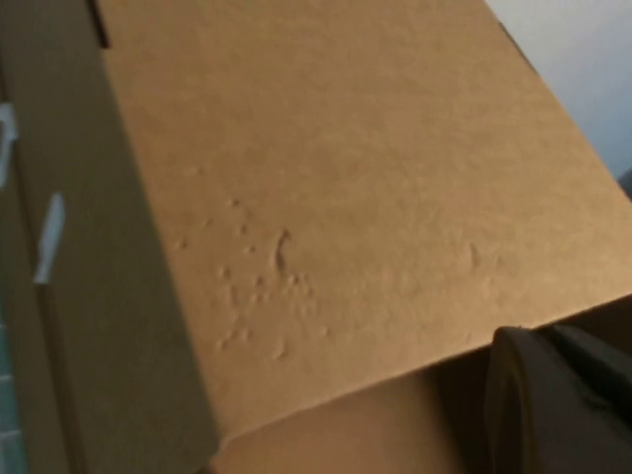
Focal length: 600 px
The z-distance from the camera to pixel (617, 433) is 0.081 m.
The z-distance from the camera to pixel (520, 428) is 0.094 m.
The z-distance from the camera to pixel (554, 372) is 0.096 m.
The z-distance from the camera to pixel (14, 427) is 0.391 m.
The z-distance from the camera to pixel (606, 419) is 0.085 m.
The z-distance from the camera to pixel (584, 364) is 0.100 m.
